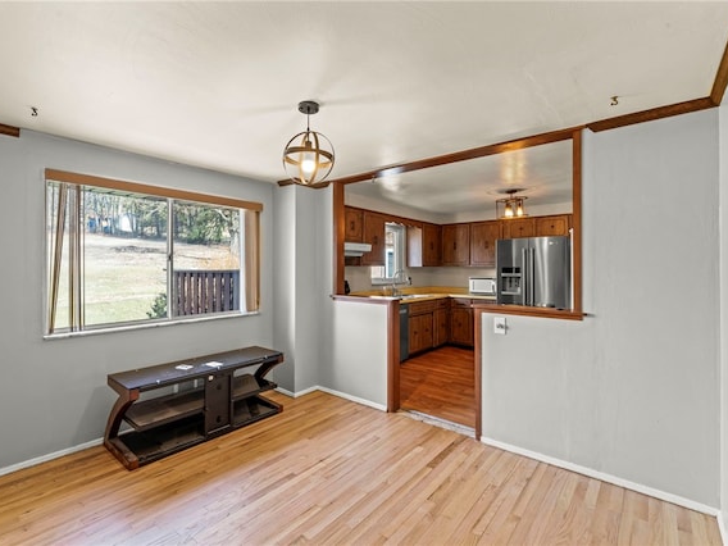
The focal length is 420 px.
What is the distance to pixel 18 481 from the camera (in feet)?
8.80

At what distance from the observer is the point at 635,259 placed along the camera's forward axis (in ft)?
8.78

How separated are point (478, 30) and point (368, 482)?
8.60ft

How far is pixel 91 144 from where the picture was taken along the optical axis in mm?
3141

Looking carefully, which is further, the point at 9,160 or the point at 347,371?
the point at 347,371

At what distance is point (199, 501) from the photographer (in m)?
2.51

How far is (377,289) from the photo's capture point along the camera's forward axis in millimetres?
6377

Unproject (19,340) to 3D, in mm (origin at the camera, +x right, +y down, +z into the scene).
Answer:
(-2397, 469, 2838)

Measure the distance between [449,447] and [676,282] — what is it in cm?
189

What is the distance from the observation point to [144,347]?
351 centimetres

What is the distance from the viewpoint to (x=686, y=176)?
8.26 ft

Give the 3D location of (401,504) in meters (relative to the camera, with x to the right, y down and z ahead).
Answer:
(0.22, 1.39, 2.52)

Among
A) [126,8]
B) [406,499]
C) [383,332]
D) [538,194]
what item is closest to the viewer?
[126,8]

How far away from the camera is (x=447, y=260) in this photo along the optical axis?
24.2ft

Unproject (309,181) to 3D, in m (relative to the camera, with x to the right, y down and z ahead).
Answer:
(-0.32, -0.54, 2.45)

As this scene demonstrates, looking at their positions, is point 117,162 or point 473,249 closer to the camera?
point 117,162

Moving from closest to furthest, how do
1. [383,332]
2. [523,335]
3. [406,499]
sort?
[406,499] < [523,335] < [383,332]

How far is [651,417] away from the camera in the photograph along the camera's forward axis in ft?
8.65

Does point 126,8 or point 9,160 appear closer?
point 126,8

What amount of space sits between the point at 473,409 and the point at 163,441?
8.95 feet

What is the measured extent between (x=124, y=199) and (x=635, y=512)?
168 inches

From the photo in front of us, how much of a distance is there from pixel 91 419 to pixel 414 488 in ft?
8.19

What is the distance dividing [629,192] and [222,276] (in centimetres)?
353
